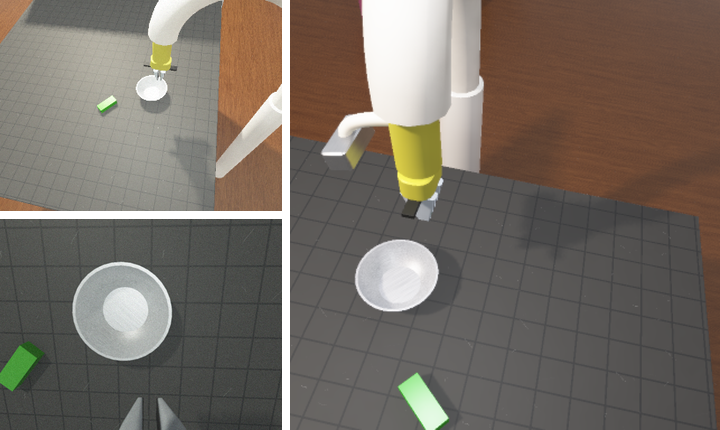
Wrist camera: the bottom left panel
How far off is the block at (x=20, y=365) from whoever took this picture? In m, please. 0.235
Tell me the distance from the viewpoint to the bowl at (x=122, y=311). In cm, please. 22.5
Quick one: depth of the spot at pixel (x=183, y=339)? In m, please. 0.233
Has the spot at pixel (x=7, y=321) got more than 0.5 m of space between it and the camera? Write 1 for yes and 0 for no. 0
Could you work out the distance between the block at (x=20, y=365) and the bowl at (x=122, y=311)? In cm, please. 15.4
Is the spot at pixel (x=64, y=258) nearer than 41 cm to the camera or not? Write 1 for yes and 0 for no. 1
